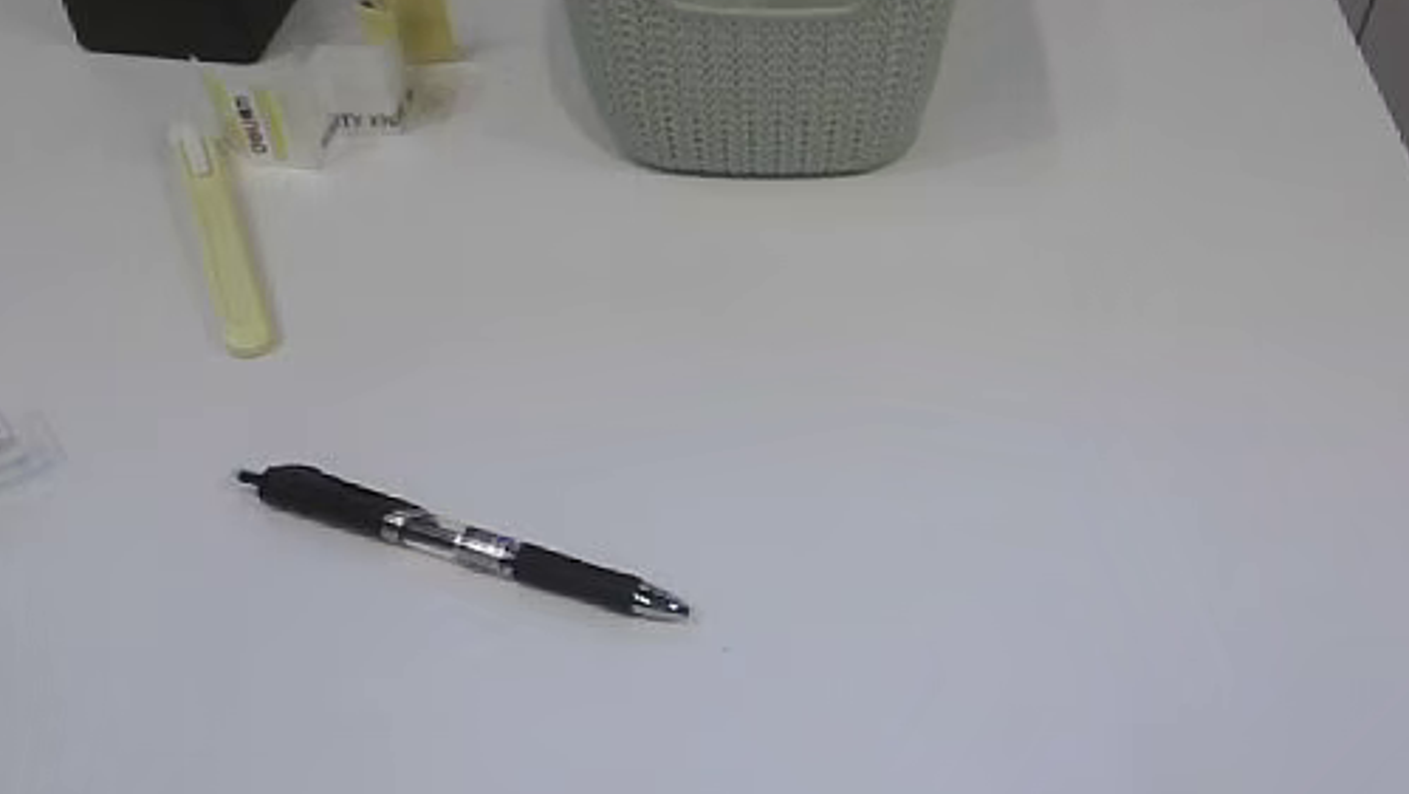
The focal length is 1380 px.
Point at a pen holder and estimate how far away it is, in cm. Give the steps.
Location: (732, 66)
Endpoints: (583, 66), (936, 66)
Size in the image = 936 - 583 = 353 px
True size: about 13.2 cm
Distance = focal length * true size / size in the image = 1380 * 13.2 / 353 = 51.6 cm
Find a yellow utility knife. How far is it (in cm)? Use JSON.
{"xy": [199, 159], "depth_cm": 51.6}
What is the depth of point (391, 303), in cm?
49.1
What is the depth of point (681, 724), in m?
0.392
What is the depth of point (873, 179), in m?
0.557
